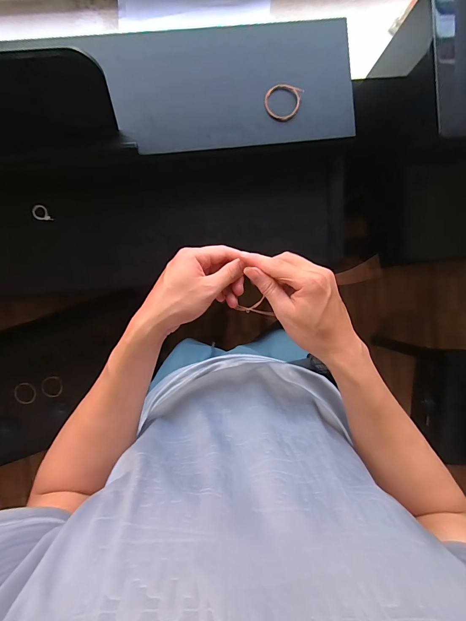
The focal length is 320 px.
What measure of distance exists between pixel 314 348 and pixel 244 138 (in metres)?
0.414

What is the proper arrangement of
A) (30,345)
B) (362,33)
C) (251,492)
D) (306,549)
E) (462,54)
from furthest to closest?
(30,345)
(362,33)
(462,54)
(251,492)
(306,549)

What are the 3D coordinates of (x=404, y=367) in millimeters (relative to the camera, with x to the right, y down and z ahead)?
(831, 277, 1563)

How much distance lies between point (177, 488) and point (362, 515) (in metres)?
0.137

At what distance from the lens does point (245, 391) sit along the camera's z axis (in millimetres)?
404

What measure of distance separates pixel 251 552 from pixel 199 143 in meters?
0.584

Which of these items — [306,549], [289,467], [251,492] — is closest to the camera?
[306,549]

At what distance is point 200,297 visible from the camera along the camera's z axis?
1.141ft

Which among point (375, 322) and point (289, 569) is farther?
point (375, 322)

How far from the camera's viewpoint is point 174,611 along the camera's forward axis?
17.2 centimetres

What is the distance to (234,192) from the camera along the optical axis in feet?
2.094

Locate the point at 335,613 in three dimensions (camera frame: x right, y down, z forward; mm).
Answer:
(56, 164, 175)

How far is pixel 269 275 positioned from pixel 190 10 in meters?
0.763

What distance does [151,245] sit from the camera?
67.1 cm

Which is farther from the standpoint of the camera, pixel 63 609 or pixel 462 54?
pixel 462 54

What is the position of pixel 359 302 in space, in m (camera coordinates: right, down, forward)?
(0.665, -0.041, 1.697)

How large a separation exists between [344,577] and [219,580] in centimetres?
7.4

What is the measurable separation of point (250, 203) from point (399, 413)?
456 millimetres

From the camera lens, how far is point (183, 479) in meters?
0.262

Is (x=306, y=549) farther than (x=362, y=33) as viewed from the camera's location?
No

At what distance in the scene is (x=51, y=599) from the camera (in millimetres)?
183

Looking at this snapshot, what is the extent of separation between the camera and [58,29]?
0.728 metres

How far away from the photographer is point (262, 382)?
426 mm
